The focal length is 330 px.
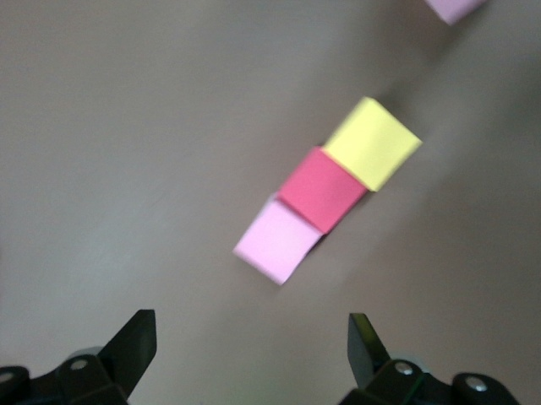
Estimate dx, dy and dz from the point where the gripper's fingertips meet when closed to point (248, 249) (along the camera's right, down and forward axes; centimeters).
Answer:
(-1.3, -2.0, 15.5)

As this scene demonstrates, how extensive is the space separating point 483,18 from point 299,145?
21.8 centimetres

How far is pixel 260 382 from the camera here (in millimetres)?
419

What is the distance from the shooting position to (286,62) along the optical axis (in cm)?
34.1

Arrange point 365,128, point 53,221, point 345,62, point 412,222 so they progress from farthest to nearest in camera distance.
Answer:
point 53,221
point 412,222
point 345,62
point 365,128

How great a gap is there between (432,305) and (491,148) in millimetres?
188

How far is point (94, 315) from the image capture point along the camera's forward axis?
1.367 ft

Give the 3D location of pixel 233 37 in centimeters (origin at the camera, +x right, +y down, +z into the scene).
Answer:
(-4.1, -17.6, 33.9)

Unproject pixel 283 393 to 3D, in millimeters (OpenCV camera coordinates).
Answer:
(13, 243, 420)

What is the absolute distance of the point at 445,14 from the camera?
312 mm

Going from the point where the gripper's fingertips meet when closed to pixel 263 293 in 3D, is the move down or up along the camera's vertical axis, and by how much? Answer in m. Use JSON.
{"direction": "down", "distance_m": 0.043}

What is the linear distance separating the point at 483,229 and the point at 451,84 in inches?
6.32

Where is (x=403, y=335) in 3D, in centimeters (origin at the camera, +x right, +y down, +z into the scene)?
(15.7, 15.6, 39.2)

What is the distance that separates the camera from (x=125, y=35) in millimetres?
346

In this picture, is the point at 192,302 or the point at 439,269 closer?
the point at 439,269

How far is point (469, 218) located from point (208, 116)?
30.8 cm

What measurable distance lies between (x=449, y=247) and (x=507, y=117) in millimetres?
149

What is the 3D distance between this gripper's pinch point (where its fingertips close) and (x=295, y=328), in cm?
25.5

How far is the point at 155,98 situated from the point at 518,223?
1.384ft

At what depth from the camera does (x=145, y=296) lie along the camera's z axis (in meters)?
0.406

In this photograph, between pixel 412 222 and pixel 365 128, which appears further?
pixel 412 222

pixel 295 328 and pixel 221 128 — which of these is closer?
pixel 221 128

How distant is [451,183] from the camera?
353 mm

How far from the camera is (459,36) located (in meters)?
0.325

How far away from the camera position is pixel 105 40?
34.8cm

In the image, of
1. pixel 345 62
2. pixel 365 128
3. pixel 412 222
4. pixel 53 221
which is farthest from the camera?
pixel 53 221

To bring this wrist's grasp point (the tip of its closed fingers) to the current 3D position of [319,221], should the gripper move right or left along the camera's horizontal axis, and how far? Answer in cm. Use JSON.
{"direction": "right", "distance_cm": 5.4}
